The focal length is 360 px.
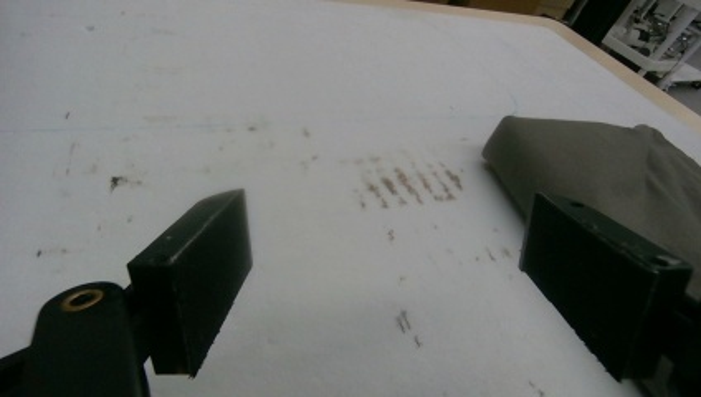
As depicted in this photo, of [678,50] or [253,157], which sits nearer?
[253,157]

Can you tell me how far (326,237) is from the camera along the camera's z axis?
17.2cm

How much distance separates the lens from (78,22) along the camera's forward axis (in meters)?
0.250

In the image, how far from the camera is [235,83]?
0.789 feet

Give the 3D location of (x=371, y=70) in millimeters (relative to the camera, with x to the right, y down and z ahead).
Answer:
(16, -105, 293)

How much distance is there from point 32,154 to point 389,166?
180 mm

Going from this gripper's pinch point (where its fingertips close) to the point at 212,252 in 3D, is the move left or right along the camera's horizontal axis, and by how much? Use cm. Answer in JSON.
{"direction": "left", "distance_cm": 4.1}

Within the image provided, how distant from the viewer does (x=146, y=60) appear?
237 millimetres

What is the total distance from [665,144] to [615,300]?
256 millimetres

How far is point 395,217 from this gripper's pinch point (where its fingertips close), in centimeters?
7.8

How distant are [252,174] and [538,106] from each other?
26.1 cm

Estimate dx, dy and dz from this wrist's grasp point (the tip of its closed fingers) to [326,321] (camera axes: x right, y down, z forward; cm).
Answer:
(-2.0, 4.2, 3.1)

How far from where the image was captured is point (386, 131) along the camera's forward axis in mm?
240

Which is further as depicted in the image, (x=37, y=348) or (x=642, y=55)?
(x=642, y=55)

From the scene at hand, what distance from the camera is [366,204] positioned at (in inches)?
7.56

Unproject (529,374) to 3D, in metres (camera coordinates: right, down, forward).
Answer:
(0.074, 0.072, 0.147)

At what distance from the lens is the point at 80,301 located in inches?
2.41

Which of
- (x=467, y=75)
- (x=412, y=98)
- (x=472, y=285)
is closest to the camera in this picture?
(x=472, y=285)

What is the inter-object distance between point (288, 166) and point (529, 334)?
145 mm

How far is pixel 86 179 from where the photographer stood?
16.5 centimetres

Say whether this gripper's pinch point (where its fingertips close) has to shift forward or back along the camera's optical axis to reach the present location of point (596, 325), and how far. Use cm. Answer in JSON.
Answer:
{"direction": "back", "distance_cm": 3.8}

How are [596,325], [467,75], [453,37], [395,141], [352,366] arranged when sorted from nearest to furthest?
[596,325] < [352,366] < [395,141] < [467,75] < [453,37]

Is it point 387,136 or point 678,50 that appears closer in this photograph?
point 387,136

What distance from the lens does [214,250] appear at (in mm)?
80

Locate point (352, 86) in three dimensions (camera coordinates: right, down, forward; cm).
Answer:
(0.1, -8.5, 27.0)

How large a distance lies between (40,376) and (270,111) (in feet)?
0.646

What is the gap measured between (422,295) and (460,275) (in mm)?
25
